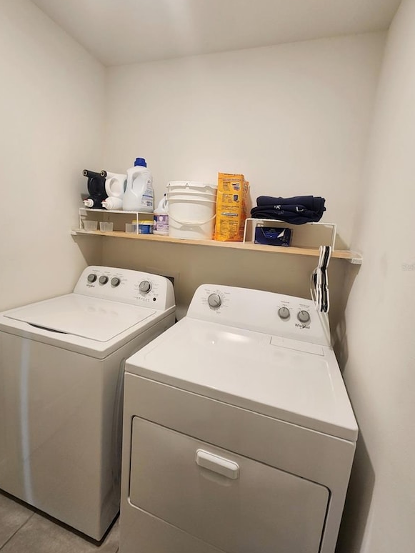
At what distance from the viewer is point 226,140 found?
57.3 inches

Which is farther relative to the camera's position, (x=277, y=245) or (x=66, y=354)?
(x=277, y=245)

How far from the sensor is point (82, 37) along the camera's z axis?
137 cm

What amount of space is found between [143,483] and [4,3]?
1.96m

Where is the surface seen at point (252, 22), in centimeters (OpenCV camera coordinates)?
(21, -119, 116)

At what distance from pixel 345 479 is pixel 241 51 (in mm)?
1883

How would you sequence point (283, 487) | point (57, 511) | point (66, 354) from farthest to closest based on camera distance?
point (57, 511), point (66, 354), point (283, 487)

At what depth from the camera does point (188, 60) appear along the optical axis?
146 centimetres

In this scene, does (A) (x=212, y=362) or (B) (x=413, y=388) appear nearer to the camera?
(B) (x=413, y=388)

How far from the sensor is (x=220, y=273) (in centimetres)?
157

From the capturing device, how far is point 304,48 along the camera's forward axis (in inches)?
49.7

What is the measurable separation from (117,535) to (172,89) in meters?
2.29

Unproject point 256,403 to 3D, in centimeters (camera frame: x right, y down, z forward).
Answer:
(14, 35, 74)

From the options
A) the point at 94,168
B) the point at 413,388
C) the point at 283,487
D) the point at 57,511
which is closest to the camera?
the point at 413,388

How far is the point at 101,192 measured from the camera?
152 centimetres

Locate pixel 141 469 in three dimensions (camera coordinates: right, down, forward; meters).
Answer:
(-0.23, 0.66, 0.92)

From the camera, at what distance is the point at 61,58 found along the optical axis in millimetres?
1325

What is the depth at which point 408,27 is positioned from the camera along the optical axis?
2.80 ft

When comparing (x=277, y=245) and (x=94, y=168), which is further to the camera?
(x=94, y=168)

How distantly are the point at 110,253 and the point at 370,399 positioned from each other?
1.65 metres

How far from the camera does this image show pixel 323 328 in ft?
3.76

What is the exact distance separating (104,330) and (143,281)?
0.41 metres

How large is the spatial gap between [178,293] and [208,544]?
3.66 ft
